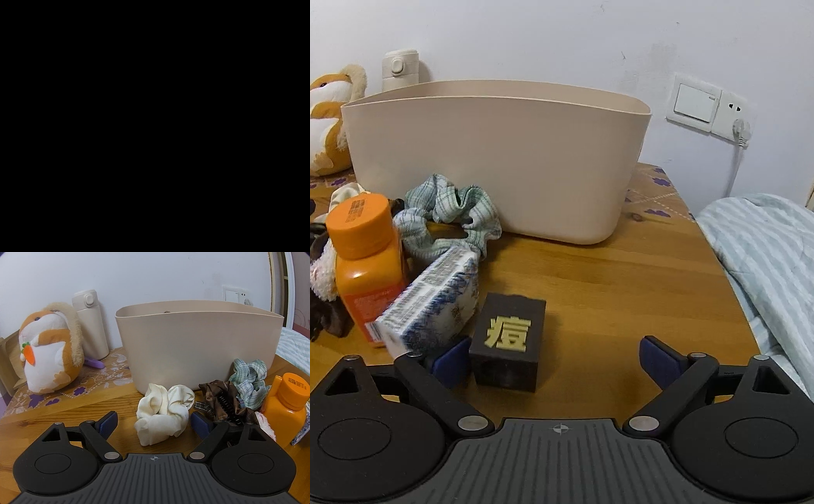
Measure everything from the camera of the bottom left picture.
The vector from pixel (165, 457) to the brown hair clip at pixel (224, 403) has a length of 9.5 cm.
The scene depth at the brown hair clip at pixel (224, 403) is 13.0 cm.
The cream scrunchie at pixel (165, 413) has a depth from the camera of 13.9 cm.
Judging by eye, pixel (230, 367) is 18.2 cm from the camera.
The real-world distance between the cream scrunchie at pixel (165, 413) and pixel (180, 313) is approximately 9.9 cm.
The estimated depth of pixel (52, 405) from the camera is 21.6 cm.
Pixel (165, 457) lies at roughly 6.0 cm from the camera.
Along the camera's viewing axis, pixel (180, 313) is 13.1 cm out.
